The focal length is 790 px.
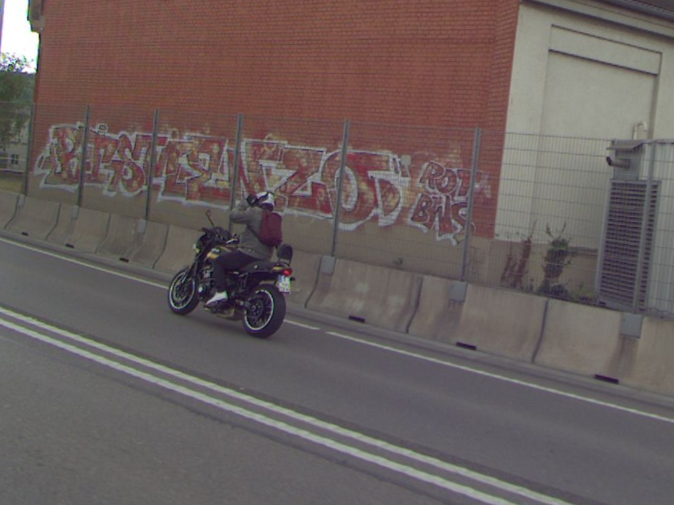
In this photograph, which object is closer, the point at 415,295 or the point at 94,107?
the point at 415,295

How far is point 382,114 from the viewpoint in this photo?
1477cm

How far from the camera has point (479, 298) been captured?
1067 cm

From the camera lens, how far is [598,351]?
374 inches

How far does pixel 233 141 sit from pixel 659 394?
1124 centimetres

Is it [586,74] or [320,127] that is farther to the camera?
[320,127]

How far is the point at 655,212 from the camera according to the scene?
1116 cm

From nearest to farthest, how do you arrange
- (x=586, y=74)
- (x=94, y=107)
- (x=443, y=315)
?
(x=443, y=315) < (x=586, y=74) < (x=94, y=107)

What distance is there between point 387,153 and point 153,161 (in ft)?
15.1

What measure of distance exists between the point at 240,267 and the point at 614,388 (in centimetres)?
462

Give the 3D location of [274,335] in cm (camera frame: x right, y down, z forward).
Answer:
(-71, 95, 984)

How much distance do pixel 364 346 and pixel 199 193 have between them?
9.26m

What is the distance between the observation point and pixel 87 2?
69.1 feet

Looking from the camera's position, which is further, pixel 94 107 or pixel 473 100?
pixel 94 107

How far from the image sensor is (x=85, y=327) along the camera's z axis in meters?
8.86

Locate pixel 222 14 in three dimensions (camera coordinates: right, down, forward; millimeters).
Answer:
(-2440, -4985, 17757)

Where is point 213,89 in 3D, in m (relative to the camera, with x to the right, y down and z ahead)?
(-2.64, -3.43, 17.91)

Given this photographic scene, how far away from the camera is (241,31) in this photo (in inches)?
683

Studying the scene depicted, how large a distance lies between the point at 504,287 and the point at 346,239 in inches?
141

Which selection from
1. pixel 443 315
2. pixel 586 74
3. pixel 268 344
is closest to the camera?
pixel 268 344

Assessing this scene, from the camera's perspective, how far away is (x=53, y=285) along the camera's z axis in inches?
469

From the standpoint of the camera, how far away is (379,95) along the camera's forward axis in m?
14.8

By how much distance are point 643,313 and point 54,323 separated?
7.73 meters
